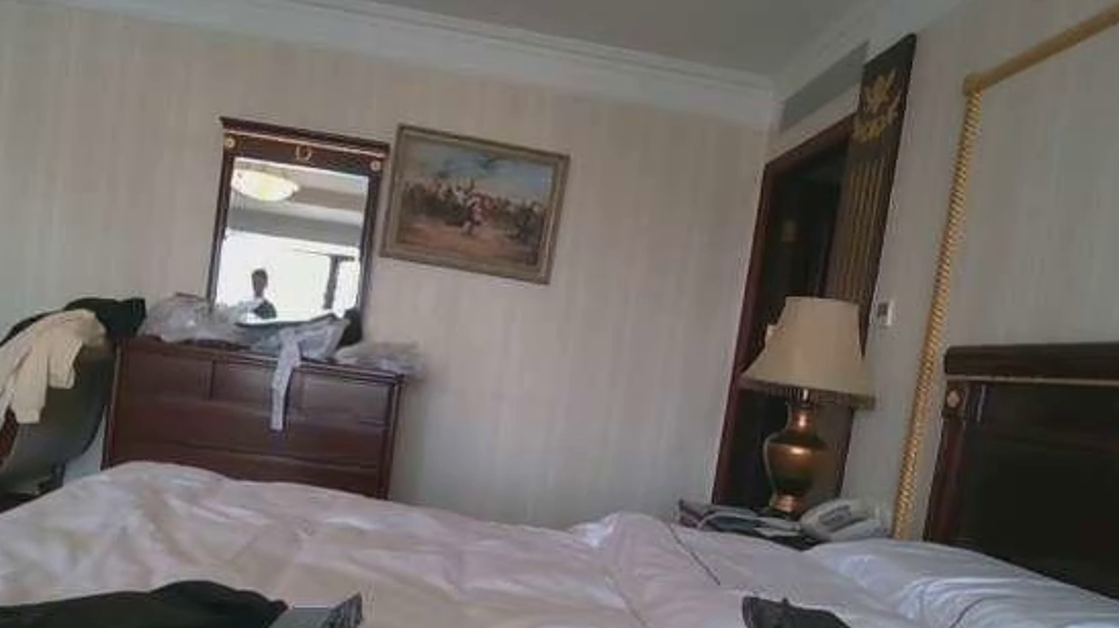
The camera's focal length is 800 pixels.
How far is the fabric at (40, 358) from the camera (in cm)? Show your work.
Real size: about 27.7 cm
Edge pixels: (16, 336), (68, 385)
Apparent size = sqrt((68 - 16)^2 + (385 - 336)^2) = 71 px
Depth = focal length * real size / apparent size = 800 * 27.7 / 71 = 312.1 cm
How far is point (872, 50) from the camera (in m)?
2.978
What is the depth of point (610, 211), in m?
3.870
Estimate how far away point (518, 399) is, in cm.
390.5
